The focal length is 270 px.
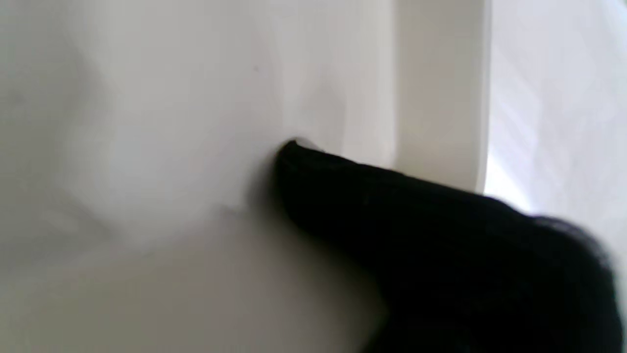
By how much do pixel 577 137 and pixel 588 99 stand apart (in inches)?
1.71

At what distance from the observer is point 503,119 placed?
0.690 feet

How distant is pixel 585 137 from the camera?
24.6 cm

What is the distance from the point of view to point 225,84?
0.370 ft

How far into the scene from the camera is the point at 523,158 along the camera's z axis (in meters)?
0.217

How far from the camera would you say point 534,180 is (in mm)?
222

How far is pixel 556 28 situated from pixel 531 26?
0.036m

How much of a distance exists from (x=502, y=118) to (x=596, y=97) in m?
0.139

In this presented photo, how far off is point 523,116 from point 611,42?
0.181 m

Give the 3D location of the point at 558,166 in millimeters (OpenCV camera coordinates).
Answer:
(221, -10, 232)

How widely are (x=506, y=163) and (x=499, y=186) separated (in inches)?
0.75

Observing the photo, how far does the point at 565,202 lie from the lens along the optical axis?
0.786 ft

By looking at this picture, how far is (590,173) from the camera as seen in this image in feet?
0.817

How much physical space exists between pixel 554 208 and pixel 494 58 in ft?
0.473

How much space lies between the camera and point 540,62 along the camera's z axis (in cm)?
22.7

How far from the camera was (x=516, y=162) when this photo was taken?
0.214 metres

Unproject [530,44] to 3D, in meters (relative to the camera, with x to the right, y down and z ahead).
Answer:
(0.190, -0.114, 0.224)

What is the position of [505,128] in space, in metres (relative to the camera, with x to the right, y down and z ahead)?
(0.158, -0.040, 0.211)
